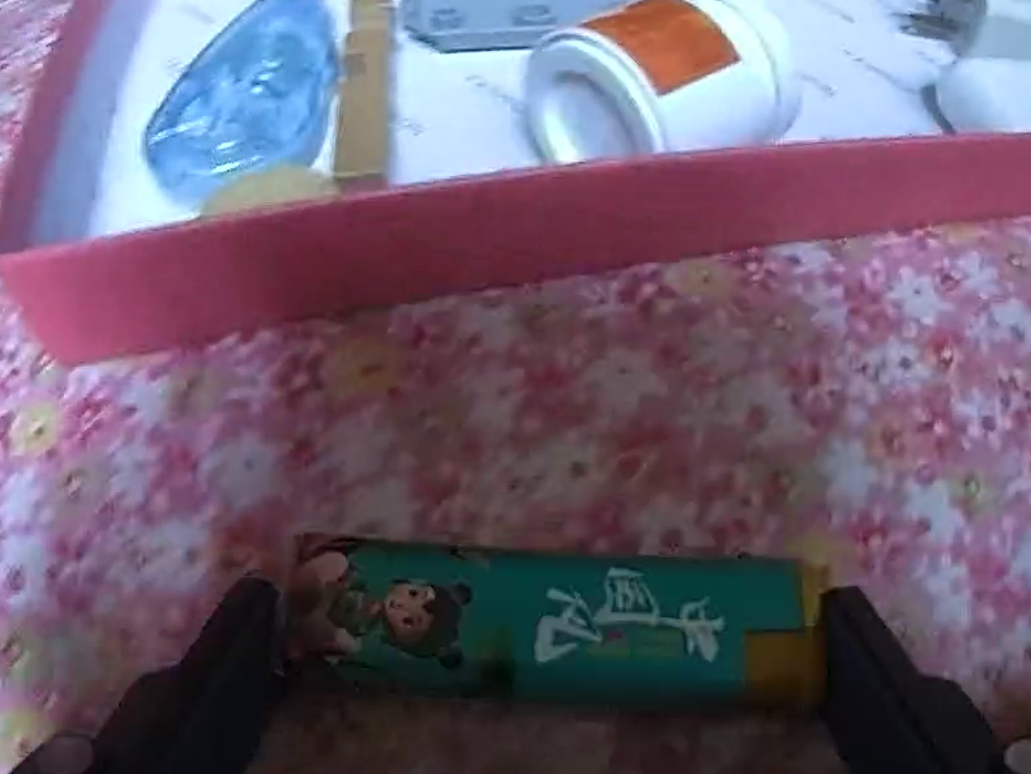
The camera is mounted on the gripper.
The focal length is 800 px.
[INFO] the teal lighter physical width: 0.02 meters
[INFO] camera-to-teal lighter distance: 0.11 meters
[INFO] estimated 3D distance, the teal lighter near (x=413, y=618) to the shallow pink-rimmed white box near (x=195, y=282): 0.07 meters
[INFO] depth at the shallow pink-rimmed white box: 0.13 meters
